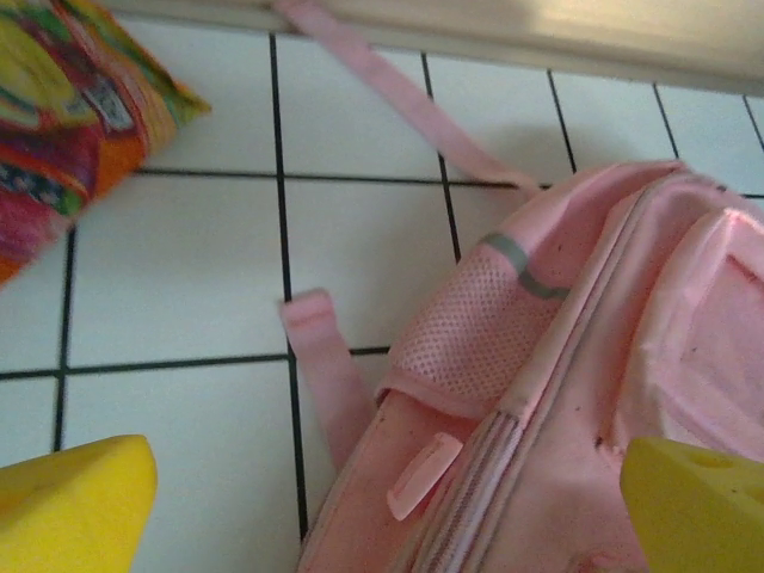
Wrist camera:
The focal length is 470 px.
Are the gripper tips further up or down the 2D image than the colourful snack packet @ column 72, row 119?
The gripper tips are further down in the 2D image.
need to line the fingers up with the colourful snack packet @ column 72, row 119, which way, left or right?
Relative to the gripper, the colourful snack packet @ column 72, row 119 is on the left.
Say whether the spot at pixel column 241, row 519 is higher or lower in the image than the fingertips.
The spot at pixel column 241, row 519 is lower in the image.
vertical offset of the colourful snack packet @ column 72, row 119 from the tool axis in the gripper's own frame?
The TCP, moving up or down in the gripper's own frame to center on the colourful snack packet @ column 72, row 119, needs to go 5 cm up.
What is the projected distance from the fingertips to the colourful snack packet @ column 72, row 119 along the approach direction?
Moving straight along its axis, the tool tip reaches the level of the colourful snack packet @ column 72, row 119 after 15 cm.
